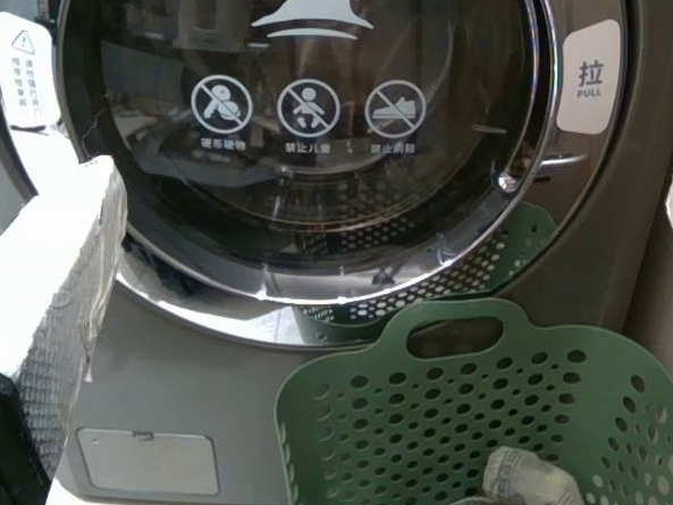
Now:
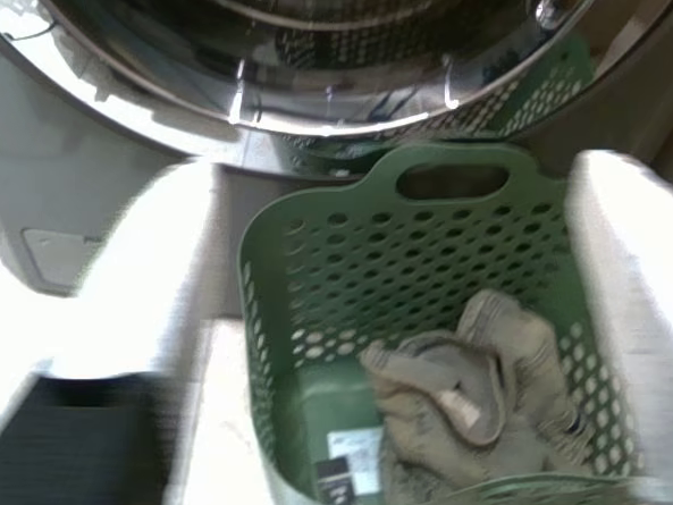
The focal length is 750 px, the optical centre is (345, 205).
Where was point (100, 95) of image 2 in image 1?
[154, 298]
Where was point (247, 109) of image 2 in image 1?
[273, 288]
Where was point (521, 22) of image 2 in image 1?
[489, 193]
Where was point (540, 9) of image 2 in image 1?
[501, 180]
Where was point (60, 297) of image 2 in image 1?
[107, 504]
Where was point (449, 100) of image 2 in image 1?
[442, 261]
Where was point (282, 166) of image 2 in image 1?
[307, 340]
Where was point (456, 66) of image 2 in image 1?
[445, 235]
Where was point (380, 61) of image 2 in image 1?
[383, 244]
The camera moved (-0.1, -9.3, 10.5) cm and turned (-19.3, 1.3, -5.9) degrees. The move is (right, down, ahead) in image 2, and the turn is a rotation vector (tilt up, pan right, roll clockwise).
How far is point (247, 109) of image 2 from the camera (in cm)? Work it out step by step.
In image 1: (273, 288)
Lens distortion: small
Without the rotation = (273, 288) rotated by (19.3, -1.3, 5.9) degrees = (259, 23)
Parallax in y = 23 − 109 = -86 px
Pixels from centre = 23 − 205 = -182 px
Depth = (focal length × move down − pixels from centre × move ahead) / parallax = (750 × (-9.3) − (-182) × 10.5) / (-86) = (-6975 − (-1911)) / (-86) = -5064 / (-86) = 58.9 cm
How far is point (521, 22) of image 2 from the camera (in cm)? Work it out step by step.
In image 1: (489, 193)
Lens distortion: small
Without the rotation = (489, 193) rotated by (19.3, -1.3, 5.9) degrees = (494, -55)
Parallax in y = -55 − 22 = -77 px
Pixels from centre = -55 − 205 = -260 px
Depth = (focal length × move down − pixels from centre × move ahead) / parallax = (750 × (-9.3) − (-260) × 10.5) / (-77) = (-6975 − (-2730)) / (-77) = -4245 / (-77) = 55.1 cm
